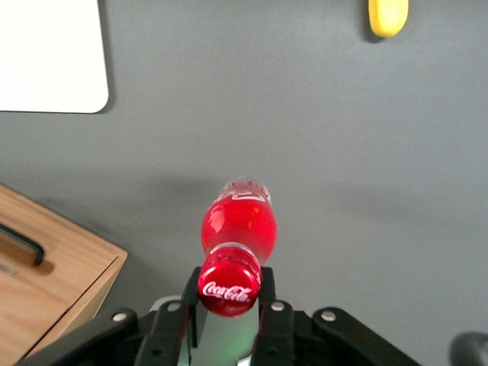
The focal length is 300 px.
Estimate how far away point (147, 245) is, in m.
0.584
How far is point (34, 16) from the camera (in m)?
0.459
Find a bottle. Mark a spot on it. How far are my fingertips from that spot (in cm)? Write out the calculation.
Where the fingertips would meet: at (229, 284), depth: about 15.5 cm
Bottle: at (239, 230), depth: about 16.5 cm
Ahead = object depth - fingertip depth = 16.5 - 15.5 = 1.0 cm
Right of the fingertips: about 0.5 cm
Down from the fingertips: about -2.7 cm
Total distance = sqrt(ahead^2 + right^2 + down^2) = sqrt(1.0^2 + 0.5^2 + (-2.7)^2) = 2.9 cm
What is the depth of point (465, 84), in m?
0.476
